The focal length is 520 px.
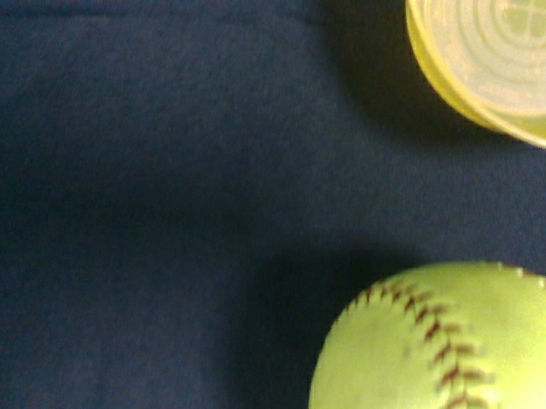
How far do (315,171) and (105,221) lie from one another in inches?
3.40

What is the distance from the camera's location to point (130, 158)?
20.8cm

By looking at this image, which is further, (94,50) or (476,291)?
(94,50)

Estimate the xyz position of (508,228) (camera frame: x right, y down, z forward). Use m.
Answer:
(0.092, 0.009, 0.206)

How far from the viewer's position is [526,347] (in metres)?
0.125

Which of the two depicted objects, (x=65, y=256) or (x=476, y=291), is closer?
(x=476, y=291)

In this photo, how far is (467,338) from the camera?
12.8 centimetres

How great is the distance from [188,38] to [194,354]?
126 millimetres

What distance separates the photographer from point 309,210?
207mm

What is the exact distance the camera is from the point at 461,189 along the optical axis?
0.206 m

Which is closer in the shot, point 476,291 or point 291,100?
point 476,291

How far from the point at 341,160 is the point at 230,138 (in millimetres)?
45

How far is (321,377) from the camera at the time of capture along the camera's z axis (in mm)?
159

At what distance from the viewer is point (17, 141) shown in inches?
8.22

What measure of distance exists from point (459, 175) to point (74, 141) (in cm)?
15.3

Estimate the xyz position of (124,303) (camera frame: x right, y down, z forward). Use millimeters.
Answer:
(-59, 39, 208)

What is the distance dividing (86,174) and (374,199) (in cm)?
11.5

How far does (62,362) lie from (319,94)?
0.485 ft

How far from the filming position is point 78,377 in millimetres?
208

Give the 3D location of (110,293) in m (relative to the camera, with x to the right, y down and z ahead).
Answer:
(-0.065, 0.035, 0.208)

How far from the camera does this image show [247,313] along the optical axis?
20.7 centimetres
